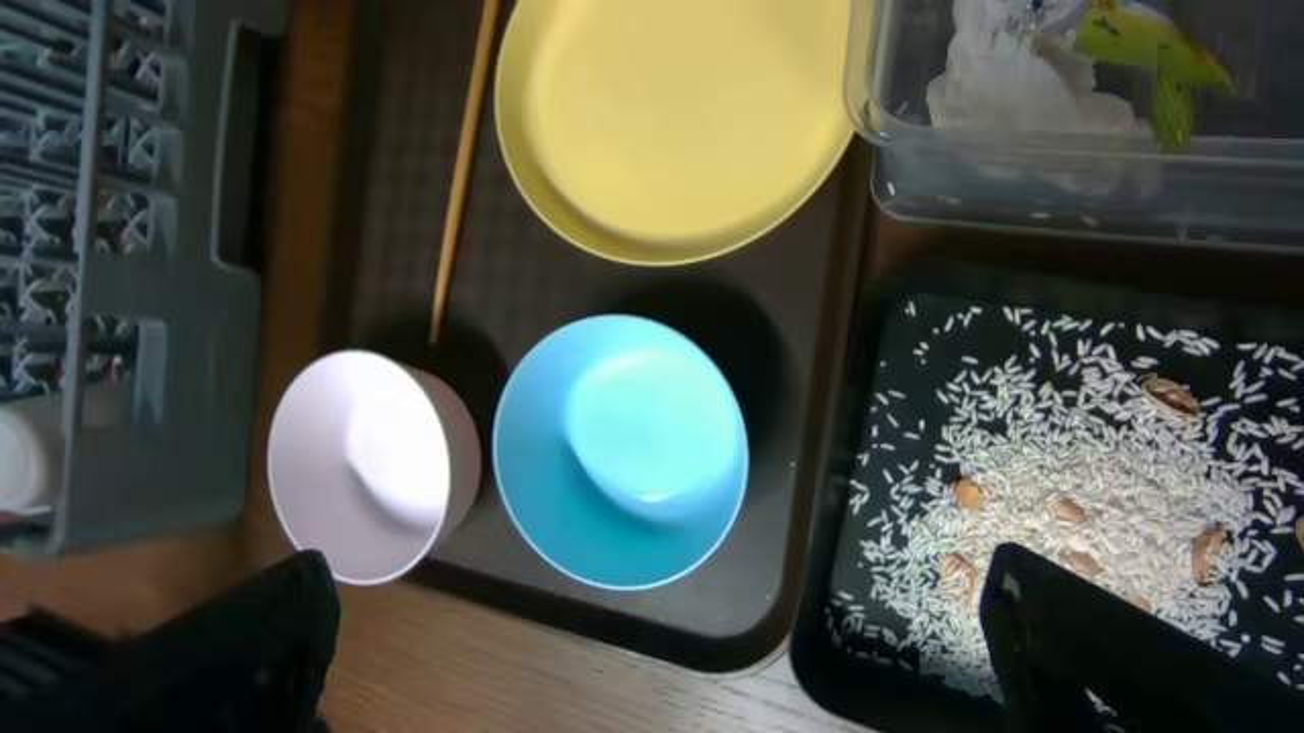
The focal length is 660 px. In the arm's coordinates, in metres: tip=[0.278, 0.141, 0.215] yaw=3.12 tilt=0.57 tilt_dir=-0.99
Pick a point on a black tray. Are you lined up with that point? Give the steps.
Black tray: pixel (758, 304)
Where the gripper would land: (813, 457)
Gap right in the image: about -0.025 m
Gap up in the image: about 0.070 m
Image right, in the arm's axes = (cos(yaw), sin(yaw)) = (cos(3.12), sin(3.12)) = (-1.000, 0.022)
Image up, in the arm's axes = (-sin(yaw), cos(yaw)) = (-0.022, -1.000)
Move = gap right * image right + gap up * image up = -0.025 * (-1.000, 0.022) + 0.070 * (-0.022, -1.000) = (0.023, -0.071) m
Goal = tip + move = (0.278, 0.141) + (0.023, -0.071) = (0.301, 0.070) m
Distance to move = sqrt(0.023^2 + (-0.071)^2) = 0.075 m
Lined up (within 0.02 m)? 0.075 >= 0.02, so no
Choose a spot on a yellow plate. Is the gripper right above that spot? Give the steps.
Yellow plate: pixel (677, 129)
Where the gripper would land: (813, 457)
Gap right in the image: about -0.063 m
Gap up in the image: about 0.158 m
Image right, in the arm's axes = (cos(yaw), sin(yaw)) = (cos(3.12), sin(3.12)) = (-1.000, 0.022)
Image up, in the arm's axes = (-sin(yaw), cos(yaw)) = (-0.022, -1.000)
Move = gap right * image right + gap up * image up = -0.063 * (-1.000, 0.022) + 0.158 * (-0.022, -1.000) = (0.060, -0.159) m
Goal = tip + move = (0.278, 0.141) + (0.060, -0.159) = (0.338, -0.018) m
Distance to move = sqrt(0.060^2 + (-0.159)^2) = 0.170 m
Lined up (within 0.02 m)? 0.170 >= 0.02, so no
